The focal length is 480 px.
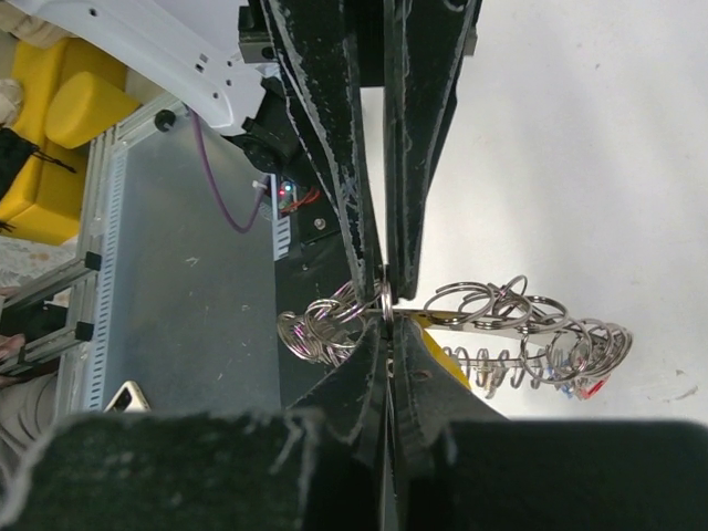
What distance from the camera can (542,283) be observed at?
423 millimetres

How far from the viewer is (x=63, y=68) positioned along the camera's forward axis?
2427mm

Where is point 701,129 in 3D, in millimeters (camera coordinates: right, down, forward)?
(300, -117, 386)

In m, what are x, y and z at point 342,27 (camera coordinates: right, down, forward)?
(-0.002, -0.055, 0.111)

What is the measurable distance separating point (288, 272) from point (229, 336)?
115 millimetres

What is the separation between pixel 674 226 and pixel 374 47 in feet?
1.14

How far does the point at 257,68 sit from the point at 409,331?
18.62 inches

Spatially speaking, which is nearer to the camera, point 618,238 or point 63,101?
point 618,238

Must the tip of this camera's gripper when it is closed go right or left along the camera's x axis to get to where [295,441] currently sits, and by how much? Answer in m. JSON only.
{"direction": "left", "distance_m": 0.016}

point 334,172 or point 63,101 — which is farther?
point 63,101

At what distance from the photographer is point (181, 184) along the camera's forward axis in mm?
790

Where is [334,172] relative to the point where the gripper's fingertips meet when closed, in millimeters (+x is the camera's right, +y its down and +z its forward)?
(-17, -43, -24)

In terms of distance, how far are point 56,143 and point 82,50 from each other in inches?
21.32

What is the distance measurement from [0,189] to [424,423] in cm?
267.3

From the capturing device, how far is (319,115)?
119 millimetres

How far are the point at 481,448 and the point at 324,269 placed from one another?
1.768 feet

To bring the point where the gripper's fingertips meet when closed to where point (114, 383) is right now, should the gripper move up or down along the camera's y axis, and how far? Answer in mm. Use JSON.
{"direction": "down", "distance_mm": 153}

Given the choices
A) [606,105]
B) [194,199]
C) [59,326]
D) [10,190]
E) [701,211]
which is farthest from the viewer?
[10,190]

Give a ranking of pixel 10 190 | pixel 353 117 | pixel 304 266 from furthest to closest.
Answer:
pixel 10 190, pixel 304 266, pixel 353 117

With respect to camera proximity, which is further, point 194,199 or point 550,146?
point 194,199

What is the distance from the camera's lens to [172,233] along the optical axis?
2.501ft

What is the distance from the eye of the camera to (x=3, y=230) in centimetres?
227.4

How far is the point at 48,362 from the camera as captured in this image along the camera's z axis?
0.85m

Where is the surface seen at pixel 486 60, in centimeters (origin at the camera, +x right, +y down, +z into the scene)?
(15.1, -23.4, 53.4)

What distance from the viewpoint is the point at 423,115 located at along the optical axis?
118 mm

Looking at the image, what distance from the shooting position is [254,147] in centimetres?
53.3

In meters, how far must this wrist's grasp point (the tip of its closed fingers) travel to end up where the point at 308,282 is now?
0.43
